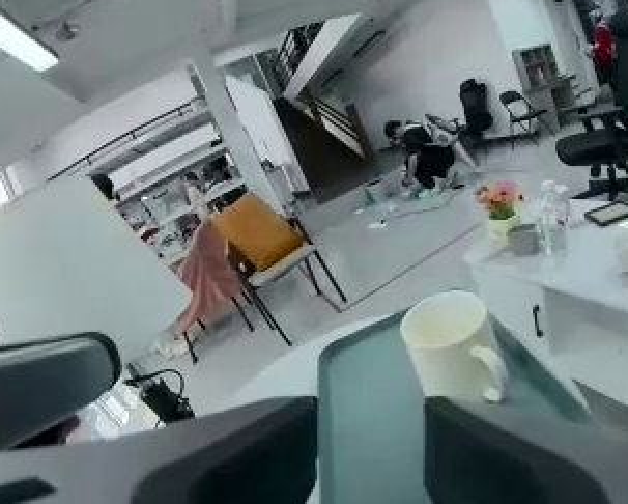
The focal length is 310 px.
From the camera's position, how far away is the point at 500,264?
83.8cm

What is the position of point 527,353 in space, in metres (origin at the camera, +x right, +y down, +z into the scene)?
(0.213, 0.106, 0.265)

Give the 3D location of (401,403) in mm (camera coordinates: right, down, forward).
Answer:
(91, 167, 314)

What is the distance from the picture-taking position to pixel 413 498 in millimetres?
211

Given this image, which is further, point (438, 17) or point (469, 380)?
point (438, 17)

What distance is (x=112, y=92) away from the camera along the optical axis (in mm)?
3208

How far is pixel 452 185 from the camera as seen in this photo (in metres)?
3.310

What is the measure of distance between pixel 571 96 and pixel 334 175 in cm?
429.9

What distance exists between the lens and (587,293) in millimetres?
554

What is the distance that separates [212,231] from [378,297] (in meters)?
1.196

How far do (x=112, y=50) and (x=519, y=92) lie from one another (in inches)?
199.42

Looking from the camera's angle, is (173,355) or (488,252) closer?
(488,252)

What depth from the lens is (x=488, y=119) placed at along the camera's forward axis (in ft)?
13.463

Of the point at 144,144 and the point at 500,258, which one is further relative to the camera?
the point at 144,144

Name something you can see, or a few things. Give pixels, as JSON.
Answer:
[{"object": "cup", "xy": [448, 345]}]

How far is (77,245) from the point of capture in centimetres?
24.8

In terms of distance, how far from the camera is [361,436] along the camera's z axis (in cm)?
29.9

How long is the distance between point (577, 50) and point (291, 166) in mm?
5404
